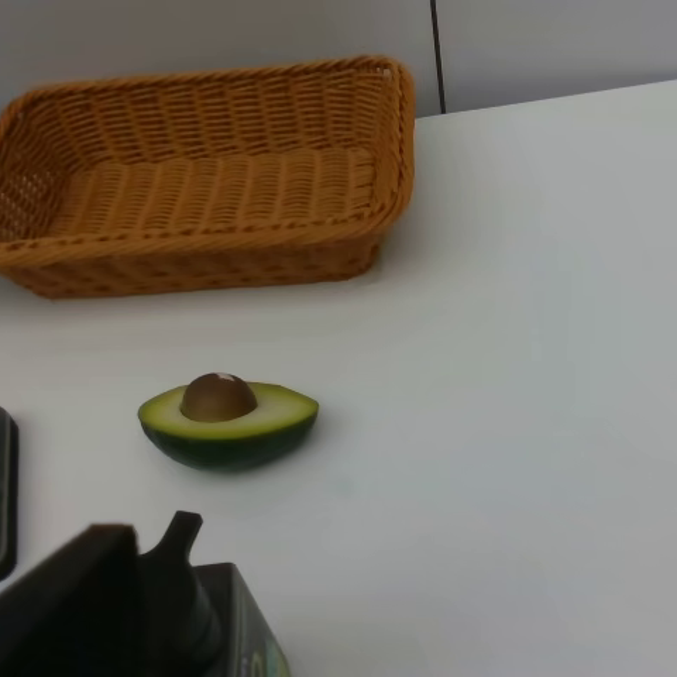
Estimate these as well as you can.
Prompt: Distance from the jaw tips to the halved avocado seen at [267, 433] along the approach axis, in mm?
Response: 284

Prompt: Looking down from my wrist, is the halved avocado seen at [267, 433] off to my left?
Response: yes

